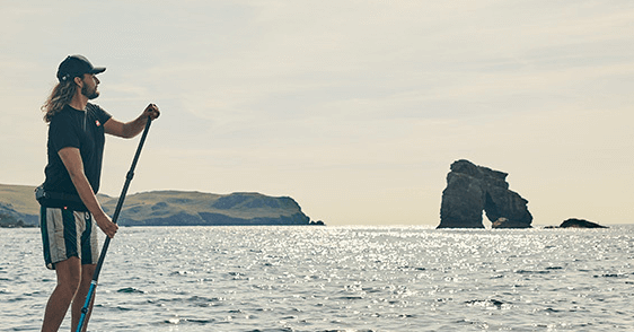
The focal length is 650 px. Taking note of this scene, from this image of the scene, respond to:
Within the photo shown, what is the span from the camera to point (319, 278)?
27.8 meters

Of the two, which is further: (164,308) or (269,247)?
(269,247)

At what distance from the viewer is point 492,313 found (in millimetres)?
15295

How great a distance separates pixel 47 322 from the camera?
7139mm

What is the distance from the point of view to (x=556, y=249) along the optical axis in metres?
61.4

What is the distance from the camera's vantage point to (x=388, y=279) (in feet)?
89.7

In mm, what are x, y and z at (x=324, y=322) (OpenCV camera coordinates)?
(159, 3433, 14080)

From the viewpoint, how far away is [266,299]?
18877 millimetres

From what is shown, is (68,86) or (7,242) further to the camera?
(7,242)

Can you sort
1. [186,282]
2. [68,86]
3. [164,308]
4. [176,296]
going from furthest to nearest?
[186,282] → [176,296] → [164,308] → [68,86]

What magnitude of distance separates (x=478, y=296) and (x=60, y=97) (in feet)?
50.3

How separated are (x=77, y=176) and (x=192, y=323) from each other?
7.72m

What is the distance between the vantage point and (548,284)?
23.9 meters

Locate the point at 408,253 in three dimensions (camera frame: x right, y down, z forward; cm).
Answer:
(782, 748, 5510)

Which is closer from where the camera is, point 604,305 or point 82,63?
point 82,63

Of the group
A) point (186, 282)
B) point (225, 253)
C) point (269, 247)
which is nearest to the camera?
point (186, 282)

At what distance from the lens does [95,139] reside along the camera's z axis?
7368 mm

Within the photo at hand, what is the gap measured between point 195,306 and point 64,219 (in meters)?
10.6

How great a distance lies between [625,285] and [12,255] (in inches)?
1542

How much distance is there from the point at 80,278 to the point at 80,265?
16cm

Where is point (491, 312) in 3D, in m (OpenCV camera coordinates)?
(4.20, 3.53, 15.51)

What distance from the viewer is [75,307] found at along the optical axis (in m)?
7.33

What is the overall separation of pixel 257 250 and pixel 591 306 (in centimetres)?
4853
